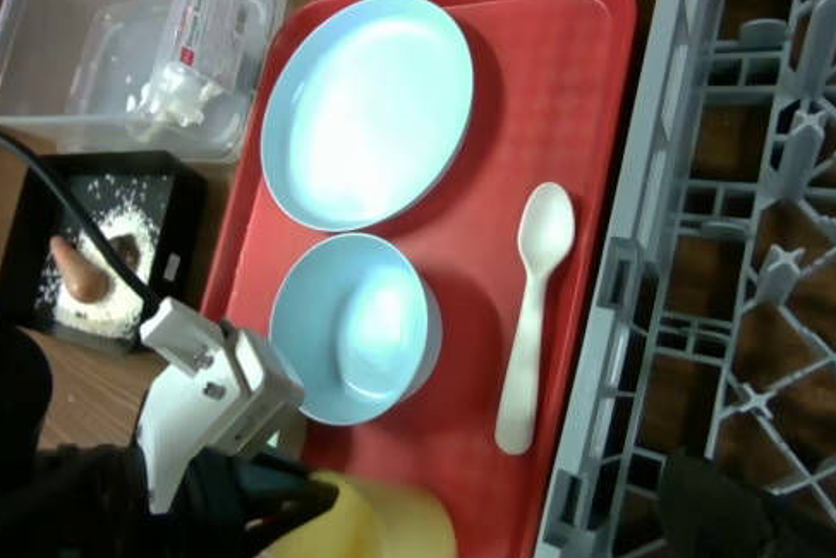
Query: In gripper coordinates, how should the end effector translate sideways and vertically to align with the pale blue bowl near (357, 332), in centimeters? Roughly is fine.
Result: To line the gripper up with the pale blue bowl near (357, 332) in its own frame, it should move 3 cm left and 13 cm down.
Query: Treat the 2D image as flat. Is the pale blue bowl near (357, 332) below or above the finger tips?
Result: The pale blue bowl near (357, 332) appears above the finger tips in the 2D image.
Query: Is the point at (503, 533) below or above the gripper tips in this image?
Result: In the image, the point at (503, 533) is below the gripper tips.
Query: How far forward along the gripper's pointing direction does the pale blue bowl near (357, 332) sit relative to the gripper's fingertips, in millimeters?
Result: The pale blue bowl near (357, 332) is 265 mm ahead.
